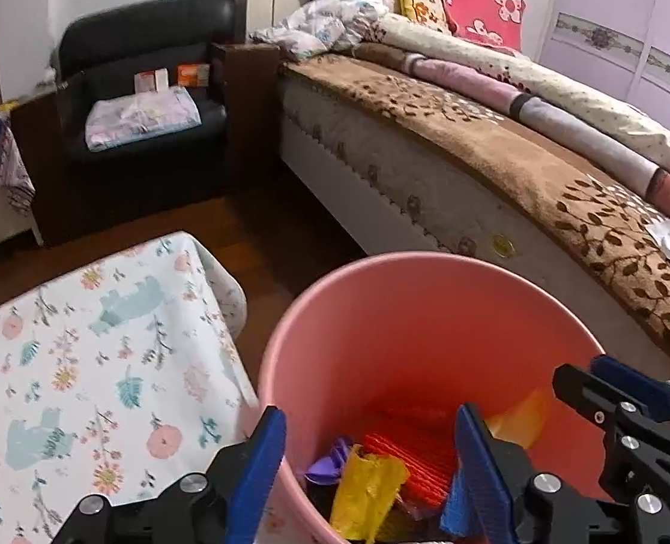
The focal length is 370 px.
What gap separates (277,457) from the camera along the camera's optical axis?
0.101 metres

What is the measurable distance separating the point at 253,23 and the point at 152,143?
2.782ft

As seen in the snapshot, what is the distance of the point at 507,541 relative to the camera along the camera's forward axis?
5.4 cm

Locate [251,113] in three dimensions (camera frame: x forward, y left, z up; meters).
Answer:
(1.126, 0.280, 0.527)

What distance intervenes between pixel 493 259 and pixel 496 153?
6.83 inches

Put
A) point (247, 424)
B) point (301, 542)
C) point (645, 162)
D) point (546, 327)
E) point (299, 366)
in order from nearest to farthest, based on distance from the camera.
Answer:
point (301, 542) → point (247, 424) → point (299, 366) → point (546, 327) → point (645, 162)

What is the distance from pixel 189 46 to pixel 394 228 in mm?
1226

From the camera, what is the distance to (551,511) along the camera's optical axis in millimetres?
55

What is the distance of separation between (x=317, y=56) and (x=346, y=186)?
0.587 meters

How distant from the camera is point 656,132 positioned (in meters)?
0.472

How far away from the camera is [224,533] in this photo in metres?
0.061

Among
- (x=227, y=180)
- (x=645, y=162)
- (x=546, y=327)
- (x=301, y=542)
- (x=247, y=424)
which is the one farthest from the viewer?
(x=227, y=180)

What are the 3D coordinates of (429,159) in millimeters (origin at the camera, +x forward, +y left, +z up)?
(631, -165, 206)

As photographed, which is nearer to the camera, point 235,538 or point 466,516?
point 235,538

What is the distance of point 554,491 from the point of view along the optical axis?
0.060 m

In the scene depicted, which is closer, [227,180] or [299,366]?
[299,366]

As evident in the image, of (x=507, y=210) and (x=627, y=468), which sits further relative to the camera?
(x=507, y=210)

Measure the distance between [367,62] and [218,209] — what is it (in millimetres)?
696

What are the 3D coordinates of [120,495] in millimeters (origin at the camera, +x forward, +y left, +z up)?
(148, 120, -114)

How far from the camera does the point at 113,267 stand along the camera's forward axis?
0.264 m

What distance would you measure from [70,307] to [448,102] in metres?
0.776

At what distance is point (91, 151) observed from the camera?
882mm

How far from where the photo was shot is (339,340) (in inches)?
9.58
